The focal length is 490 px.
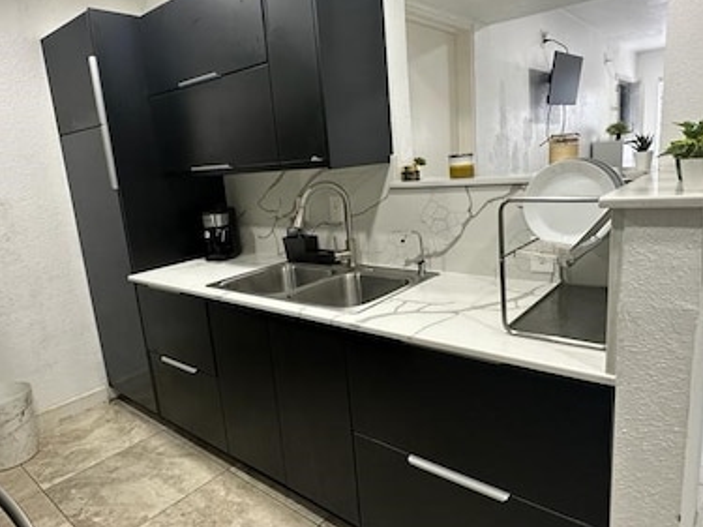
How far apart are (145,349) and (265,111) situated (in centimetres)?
142

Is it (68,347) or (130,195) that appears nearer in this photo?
(130,195)

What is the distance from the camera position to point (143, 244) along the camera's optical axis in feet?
8.01

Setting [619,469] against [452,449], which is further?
[452,449]

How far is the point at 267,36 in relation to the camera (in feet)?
5.80

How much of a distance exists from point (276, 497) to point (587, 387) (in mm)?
1451

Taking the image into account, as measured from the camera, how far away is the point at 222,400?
2.10 meters

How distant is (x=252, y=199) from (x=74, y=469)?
5.23 feet

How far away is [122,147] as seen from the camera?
2296 millimetres

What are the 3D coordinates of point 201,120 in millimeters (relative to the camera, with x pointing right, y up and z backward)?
(-674, 638, -2163)

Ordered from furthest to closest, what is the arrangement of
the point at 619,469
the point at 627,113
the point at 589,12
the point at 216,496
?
the point at 627,113 > the point at 589,12 > the point at 216,496 > the point at 619,469

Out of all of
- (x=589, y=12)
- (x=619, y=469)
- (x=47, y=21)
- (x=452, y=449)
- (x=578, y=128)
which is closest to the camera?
(x=619, y=469)

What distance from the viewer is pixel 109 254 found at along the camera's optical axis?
2.55m

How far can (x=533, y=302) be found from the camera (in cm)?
156

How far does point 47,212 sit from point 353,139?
1.85 meters

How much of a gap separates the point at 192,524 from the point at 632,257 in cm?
184

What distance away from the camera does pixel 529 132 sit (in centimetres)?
376

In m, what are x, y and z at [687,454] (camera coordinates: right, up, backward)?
(0.68, -0.38, -1.00)

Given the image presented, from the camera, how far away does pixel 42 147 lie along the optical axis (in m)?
2.57

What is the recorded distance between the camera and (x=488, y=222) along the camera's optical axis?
1.82 metres

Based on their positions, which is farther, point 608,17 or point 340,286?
point 608,17

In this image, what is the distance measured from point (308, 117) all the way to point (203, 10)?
708mm

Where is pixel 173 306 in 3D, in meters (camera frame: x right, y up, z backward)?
(-0.81, -0.19, -2.21)
